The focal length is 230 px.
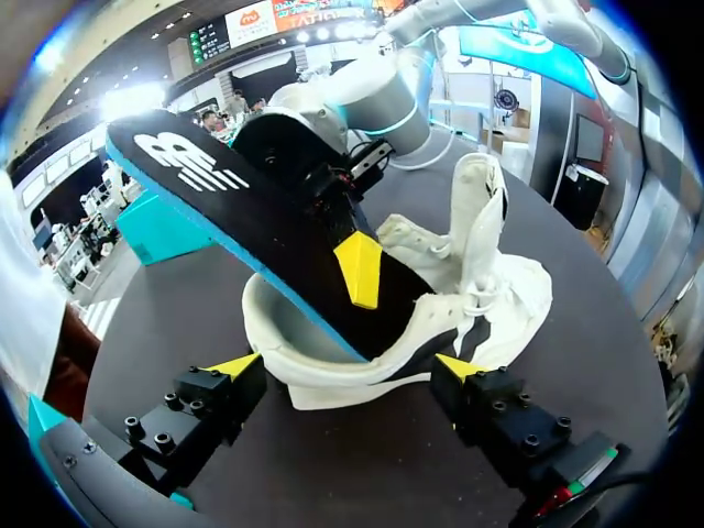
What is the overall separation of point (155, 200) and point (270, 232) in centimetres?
38.1

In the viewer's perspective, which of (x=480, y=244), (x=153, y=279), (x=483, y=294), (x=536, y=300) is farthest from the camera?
(x=153, y=279)

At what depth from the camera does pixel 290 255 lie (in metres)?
0.106

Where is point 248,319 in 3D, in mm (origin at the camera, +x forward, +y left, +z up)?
(128, 61, -30)

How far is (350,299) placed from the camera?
124mm

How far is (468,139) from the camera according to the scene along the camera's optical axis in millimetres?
3195

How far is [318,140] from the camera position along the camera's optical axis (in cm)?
15.1

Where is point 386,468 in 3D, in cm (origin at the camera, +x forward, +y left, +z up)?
(13.4, -3.0, -15.8)

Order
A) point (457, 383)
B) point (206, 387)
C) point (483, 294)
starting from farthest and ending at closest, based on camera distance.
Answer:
point (483, 294)
point (457, 383)
point (206, 387)

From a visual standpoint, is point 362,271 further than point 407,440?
No

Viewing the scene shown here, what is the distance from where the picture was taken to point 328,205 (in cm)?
16.1

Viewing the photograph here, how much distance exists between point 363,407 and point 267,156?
0.705 ft

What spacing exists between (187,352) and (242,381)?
0.234m

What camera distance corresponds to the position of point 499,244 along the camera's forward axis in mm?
291

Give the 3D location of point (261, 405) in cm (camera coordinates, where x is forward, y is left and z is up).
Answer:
(18.4, 8.4, -12.9)

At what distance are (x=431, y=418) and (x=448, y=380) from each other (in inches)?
4.14

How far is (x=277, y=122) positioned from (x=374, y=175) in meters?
0.084

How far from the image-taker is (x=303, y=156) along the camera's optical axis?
15.5 cm

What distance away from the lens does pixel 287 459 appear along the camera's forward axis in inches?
5.72

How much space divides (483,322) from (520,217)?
1.028 ft

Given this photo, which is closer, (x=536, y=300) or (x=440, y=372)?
(x=440, y=372)

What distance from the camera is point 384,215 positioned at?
377 mm

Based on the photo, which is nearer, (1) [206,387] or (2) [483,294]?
(1) [206,387]
